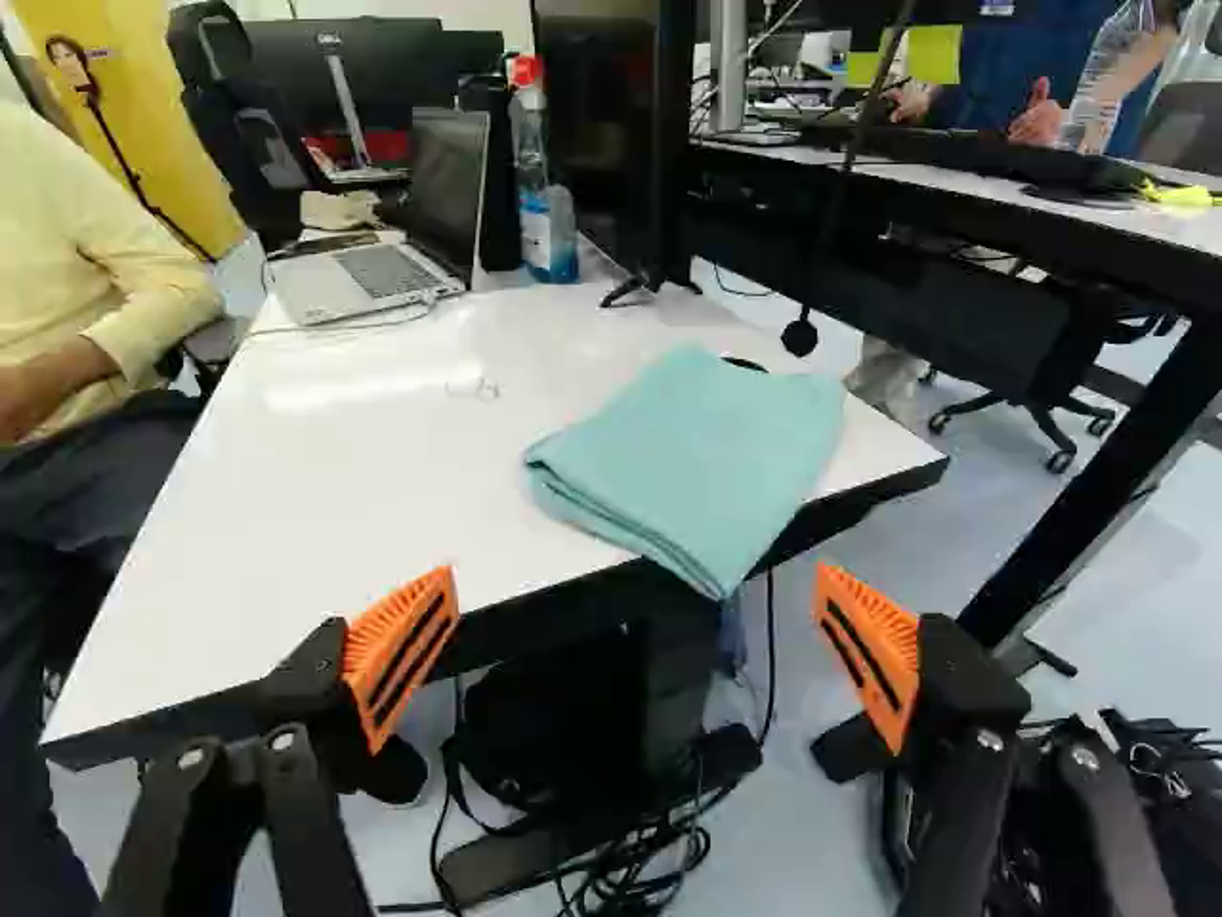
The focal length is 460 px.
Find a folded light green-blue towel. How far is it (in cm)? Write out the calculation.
Location: (699, 461)
Edges: (607, 400), (802, 506)
Apparent size = sqrt((802 - 607)**2 + (506 - 400)**2) = 222 px
Physical size ~ 18.4 cm
Depth = focal length * physical size / apparent size = 460 * 18.4 / 222 = 38.1 cm
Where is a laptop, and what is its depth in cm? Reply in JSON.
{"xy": [390, 270], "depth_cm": 71.7}
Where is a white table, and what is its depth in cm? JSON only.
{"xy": [382, 516], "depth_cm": 31.7}
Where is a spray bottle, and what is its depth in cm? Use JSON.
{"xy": [545, 191], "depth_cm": 64.1}
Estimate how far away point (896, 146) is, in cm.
56.4
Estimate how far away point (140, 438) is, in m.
0.63
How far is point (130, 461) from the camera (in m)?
0.61
